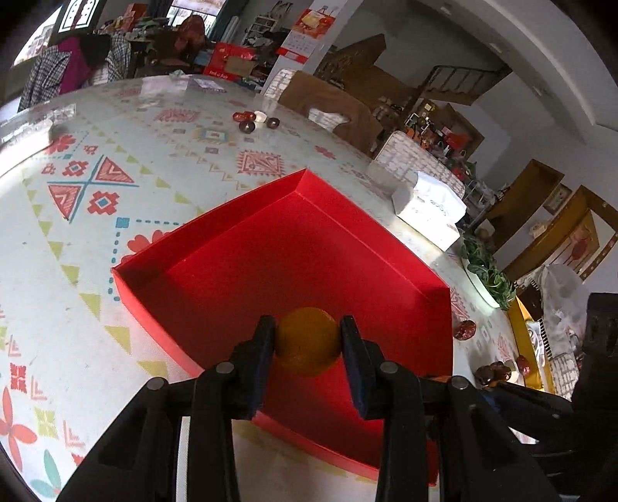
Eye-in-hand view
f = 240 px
The distance between the lens and the red tray at 238,248 is 183 millimetres.
From the viewpoint of this photo, the mandarin at 308,340 is 106 millimetres away.
Measured from the camera, the farther of the point at 484,355 and the point at 247,296 is the point at 484,355.
From the lens, the point at 154,285 is about 127 millimetres away.
